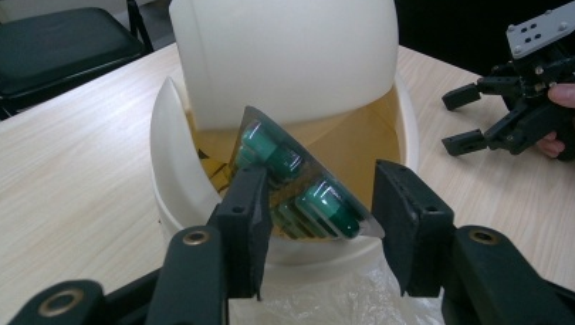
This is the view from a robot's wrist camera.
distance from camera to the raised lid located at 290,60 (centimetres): 10
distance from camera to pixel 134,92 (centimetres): 40
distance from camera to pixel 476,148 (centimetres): 33
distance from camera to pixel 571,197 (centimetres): 31
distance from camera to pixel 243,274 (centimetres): 7
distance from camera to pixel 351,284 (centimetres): 25
